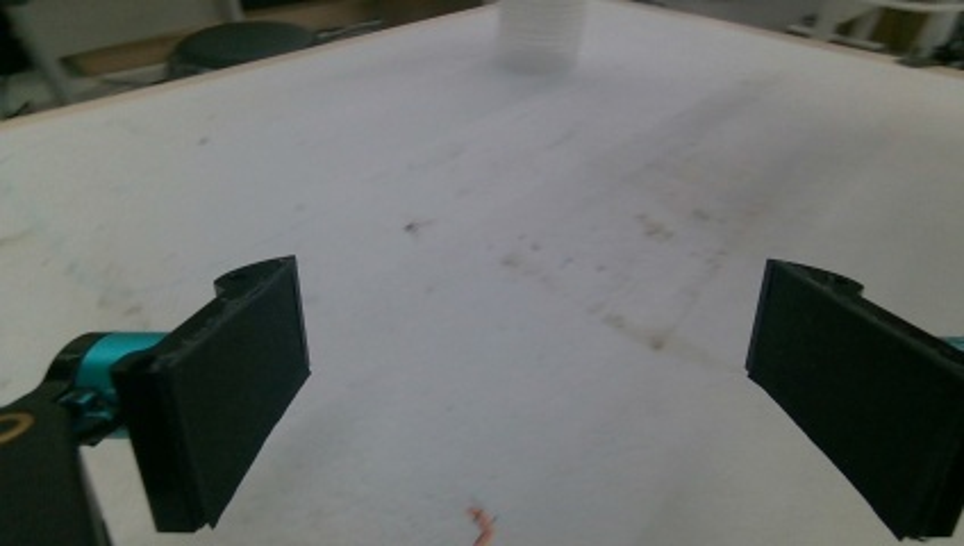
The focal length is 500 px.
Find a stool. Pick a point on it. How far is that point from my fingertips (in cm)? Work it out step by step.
Where the fingertips would meet: at (524, 305), depth ≈ 11.4 cm
Stool: at (233, 44), depth ≈ 107.9 cm
Forward = object depth − fingertip depth = 107.9 − 11.4 = 96.5 cm
Right of the fingertips ≈ -55.9 cm
Down from the fingertips ≈ -51.2 cm
Straight-line distance = √(forward² + right² + down²) = √(96.5² + (-55.9)² + (-51.2)²) = 122.7 cm
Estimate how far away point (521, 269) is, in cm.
21.5
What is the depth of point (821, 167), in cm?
30.0
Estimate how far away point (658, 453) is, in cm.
15.1
